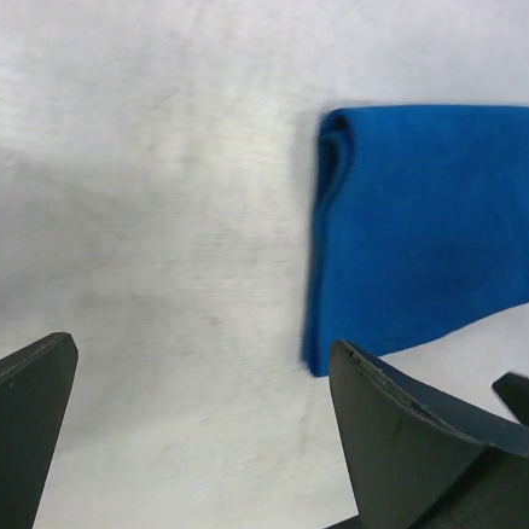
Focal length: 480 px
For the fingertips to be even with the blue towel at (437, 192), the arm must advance 7.1 inches.
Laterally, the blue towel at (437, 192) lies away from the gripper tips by 6.1 inches right.
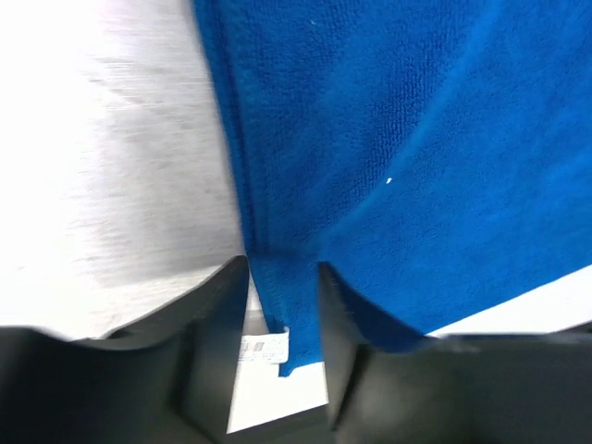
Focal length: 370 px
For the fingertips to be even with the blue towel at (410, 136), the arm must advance 1.3 inches.
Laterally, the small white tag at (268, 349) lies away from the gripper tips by 0.4 inches left.
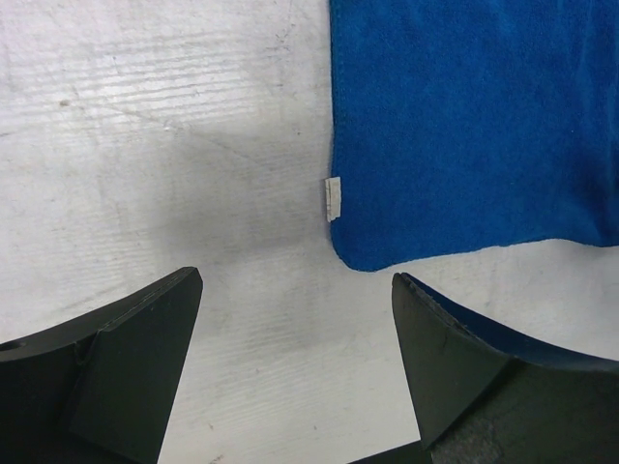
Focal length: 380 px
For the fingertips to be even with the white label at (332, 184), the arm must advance 3.1 inches.
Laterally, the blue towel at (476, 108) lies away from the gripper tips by 4.1 inches right.
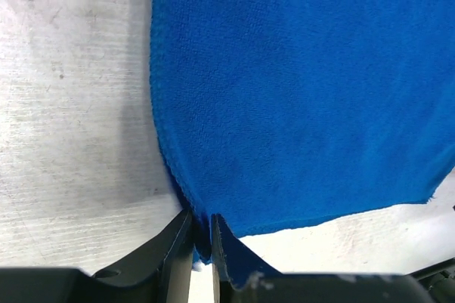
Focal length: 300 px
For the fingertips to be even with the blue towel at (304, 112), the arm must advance 2.3 inches.
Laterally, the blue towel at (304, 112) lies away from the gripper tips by 2.3 inches right.
